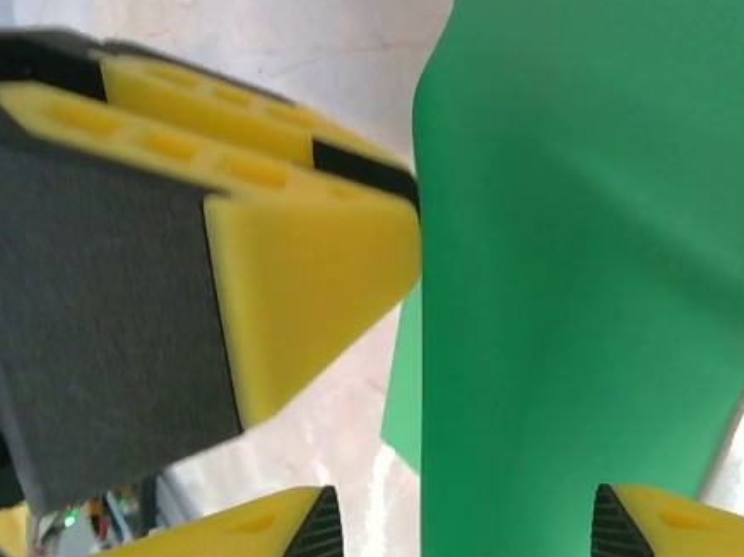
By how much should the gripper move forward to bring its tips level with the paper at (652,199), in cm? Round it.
About 5 cm, forward only.
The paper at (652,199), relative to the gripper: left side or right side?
Right, that's it.
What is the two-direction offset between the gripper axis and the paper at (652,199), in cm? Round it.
Move the gripper 4 cm to the right and 3 cm up.
